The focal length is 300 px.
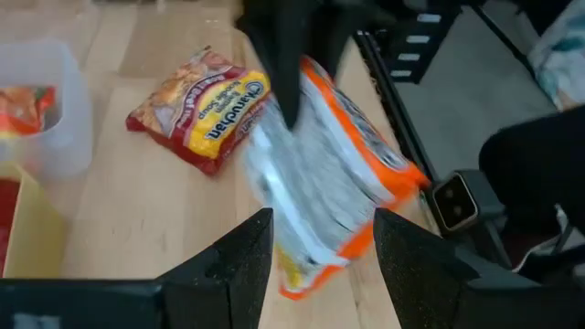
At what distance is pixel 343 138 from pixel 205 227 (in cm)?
18.0

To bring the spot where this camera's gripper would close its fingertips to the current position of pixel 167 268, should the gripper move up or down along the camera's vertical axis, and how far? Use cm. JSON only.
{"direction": "down", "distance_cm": 6.9}

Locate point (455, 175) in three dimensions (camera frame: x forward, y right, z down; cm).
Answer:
(27.2, 14.8, 0.8)

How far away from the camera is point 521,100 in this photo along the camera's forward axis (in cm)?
171.0

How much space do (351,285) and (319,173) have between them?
0.140 metres

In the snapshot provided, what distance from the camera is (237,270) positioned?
0.208 ft

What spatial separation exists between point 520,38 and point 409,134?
2430 millimetres

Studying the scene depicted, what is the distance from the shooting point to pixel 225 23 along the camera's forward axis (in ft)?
1.554

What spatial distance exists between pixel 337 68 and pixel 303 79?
0.115 feet

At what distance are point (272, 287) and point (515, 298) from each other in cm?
23.4

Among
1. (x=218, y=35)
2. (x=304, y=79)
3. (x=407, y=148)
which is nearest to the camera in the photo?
(x=304, y=79)

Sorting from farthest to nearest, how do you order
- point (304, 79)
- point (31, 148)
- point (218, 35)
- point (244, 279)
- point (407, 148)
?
point (218, 35), point (407, 148), point (31, 148), point (304, 79), point (244, 279)

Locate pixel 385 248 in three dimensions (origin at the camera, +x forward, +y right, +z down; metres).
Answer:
(0.094, 0.029, 0.026)

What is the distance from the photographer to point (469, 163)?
4.549 ft

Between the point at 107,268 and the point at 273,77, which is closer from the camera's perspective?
the point at 273,77

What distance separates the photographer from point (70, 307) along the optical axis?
0.118ft

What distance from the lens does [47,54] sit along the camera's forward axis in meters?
0.320

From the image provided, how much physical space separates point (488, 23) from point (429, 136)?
143.7 centimetres

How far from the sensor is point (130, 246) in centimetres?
26.4

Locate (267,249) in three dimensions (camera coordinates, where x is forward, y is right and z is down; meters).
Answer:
(0.090, -0.008, 0.025)

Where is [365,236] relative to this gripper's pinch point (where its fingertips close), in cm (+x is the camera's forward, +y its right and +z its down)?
(4.5, 2.7, 1.7)

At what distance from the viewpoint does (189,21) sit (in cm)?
46.7

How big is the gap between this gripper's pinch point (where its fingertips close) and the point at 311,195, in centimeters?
6.9

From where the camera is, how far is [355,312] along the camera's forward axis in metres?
0.253

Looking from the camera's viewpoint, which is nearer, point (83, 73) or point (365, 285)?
point (365, 285)

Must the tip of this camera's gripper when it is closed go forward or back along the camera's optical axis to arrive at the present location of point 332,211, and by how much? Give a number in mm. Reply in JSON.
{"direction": "forward", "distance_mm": 57}

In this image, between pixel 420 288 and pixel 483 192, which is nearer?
pixel 420 288
